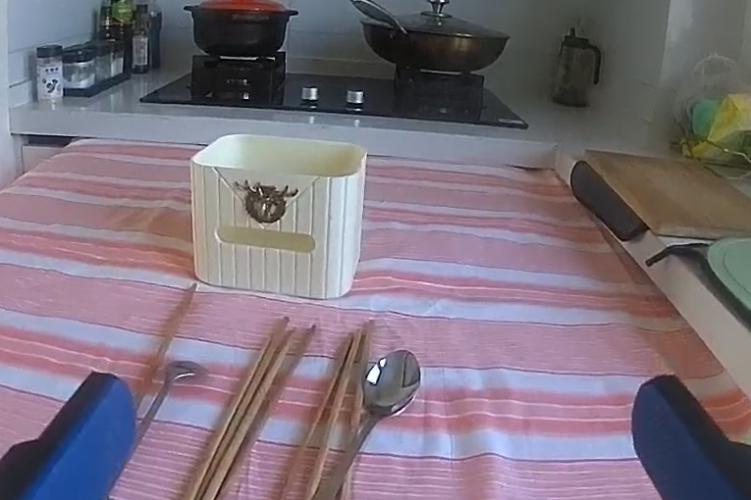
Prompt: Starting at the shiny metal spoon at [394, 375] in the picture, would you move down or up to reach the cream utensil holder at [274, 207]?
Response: up

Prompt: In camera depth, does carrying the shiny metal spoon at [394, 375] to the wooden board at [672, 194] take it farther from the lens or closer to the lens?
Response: farther

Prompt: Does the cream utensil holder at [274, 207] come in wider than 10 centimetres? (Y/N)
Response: Y

